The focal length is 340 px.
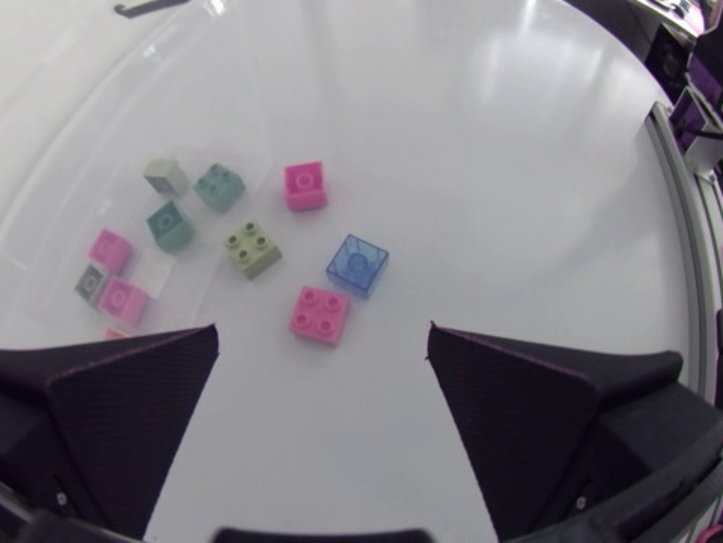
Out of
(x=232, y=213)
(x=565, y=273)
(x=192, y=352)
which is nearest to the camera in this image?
(x=192, y=352)

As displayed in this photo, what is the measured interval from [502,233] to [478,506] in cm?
20.2

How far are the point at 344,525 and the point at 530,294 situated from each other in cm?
20.6

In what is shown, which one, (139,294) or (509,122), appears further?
(509,122)

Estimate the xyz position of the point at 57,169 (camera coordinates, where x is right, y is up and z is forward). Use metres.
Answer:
(-0.425, 0.137, 0.323)

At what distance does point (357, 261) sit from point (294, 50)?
324 mm

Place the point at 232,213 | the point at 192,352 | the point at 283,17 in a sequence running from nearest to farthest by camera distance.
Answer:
the point at 192,352 < the point at 232,213 < the point at 283,17

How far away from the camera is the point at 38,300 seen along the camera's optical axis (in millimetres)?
245

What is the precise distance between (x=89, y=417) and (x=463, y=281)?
0.23m

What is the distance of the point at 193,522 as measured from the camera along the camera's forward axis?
17.5 cm

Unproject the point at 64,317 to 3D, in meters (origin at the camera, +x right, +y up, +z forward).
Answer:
(-0.286, -0.053, 0.238)

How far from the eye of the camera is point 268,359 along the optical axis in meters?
0.23

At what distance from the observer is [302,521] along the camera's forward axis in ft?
0.59

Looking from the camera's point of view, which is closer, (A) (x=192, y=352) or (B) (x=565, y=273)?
(A) (x=192, y=352)

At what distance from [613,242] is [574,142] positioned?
4.57 inches

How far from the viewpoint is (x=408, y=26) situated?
1.266ft

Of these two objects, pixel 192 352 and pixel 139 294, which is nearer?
pixel 192 352

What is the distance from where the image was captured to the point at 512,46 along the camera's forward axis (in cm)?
36.4

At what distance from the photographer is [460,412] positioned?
0.233 ft

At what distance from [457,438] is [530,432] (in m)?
0.18

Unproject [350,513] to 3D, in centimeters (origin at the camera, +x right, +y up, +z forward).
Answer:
(-0.2, -15.7, 18.2)

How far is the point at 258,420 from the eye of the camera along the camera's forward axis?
208 mm

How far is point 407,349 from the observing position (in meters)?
0.23
